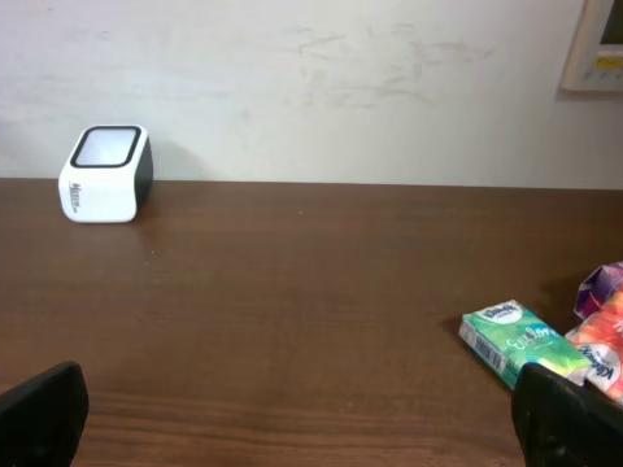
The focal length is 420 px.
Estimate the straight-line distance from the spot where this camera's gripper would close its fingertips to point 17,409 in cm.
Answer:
5.3

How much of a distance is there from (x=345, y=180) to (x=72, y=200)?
1.217 ft

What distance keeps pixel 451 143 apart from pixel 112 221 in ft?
1.543

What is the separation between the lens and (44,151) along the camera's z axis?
1.995ft

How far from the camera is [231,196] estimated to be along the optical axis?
0.586 metres

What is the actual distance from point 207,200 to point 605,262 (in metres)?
0.480

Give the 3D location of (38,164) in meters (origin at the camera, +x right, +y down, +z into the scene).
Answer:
(-0.416, -0.106, 0.618)

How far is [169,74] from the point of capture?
1.841 ft

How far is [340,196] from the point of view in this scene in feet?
1.961

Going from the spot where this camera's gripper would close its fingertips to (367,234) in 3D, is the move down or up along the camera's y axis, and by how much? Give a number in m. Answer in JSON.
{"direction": "up", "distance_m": 0.034}

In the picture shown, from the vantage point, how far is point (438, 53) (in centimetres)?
55.4

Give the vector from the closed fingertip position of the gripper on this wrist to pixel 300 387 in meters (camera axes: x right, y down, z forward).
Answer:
(-0.004, 0.076, 0.208)

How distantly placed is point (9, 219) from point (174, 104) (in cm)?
25.9

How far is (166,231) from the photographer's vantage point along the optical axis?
495mm

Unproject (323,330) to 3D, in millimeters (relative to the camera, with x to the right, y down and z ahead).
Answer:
(10, 81, 356)

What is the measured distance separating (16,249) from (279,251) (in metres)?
0.293

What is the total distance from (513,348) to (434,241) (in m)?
0.203

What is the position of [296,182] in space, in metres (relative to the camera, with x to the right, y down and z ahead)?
(-0.023, -0.077, 0.637)

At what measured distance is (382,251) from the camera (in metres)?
0.473

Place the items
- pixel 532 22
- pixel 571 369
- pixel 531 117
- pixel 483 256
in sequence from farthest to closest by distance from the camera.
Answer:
pixel 531 117 → pixel 532 22 → pixel 483 256 → pixel 571 369

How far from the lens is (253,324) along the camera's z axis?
359 mm

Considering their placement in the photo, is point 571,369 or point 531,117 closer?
point 571,369

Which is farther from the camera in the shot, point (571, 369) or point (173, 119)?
point (173, 119)

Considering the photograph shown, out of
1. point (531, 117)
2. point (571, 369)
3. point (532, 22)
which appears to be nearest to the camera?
point (571, 369)

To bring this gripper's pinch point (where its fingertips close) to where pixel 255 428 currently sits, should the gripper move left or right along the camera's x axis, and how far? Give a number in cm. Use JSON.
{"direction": "left", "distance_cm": 3.3}

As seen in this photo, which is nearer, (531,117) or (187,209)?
(187,209)

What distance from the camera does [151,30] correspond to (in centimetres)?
53.5
